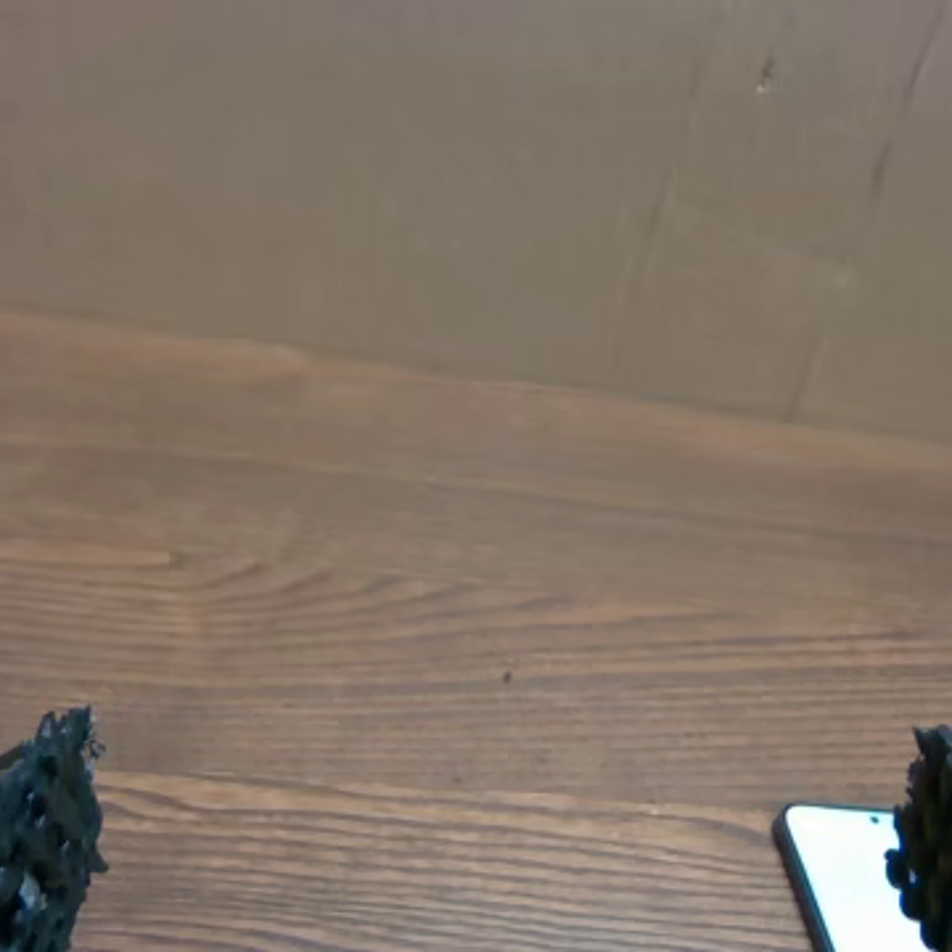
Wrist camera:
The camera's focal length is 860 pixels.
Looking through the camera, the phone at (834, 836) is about 309 millimeters away.
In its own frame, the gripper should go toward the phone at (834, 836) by 118 millimeters to the right and 180 millimeters down.
